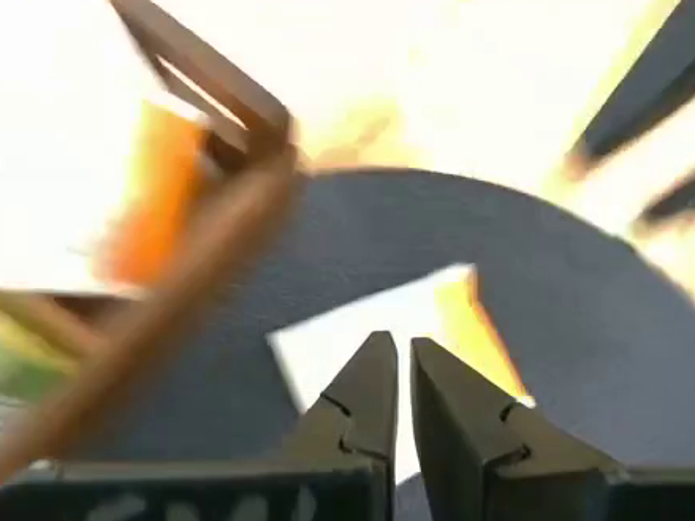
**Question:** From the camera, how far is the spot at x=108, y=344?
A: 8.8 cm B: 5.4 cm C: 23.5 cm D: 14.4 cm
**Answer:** D

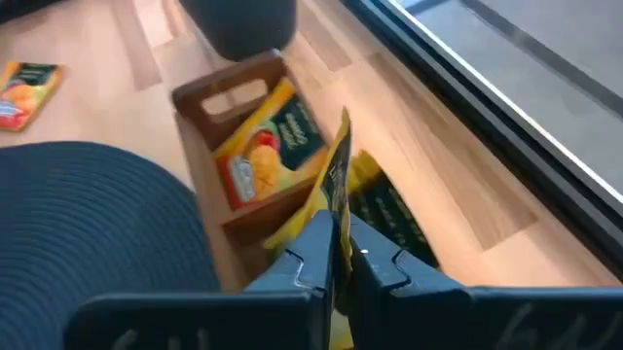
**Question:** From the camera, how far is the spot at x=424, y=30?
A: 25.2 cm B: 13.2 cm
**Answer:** A

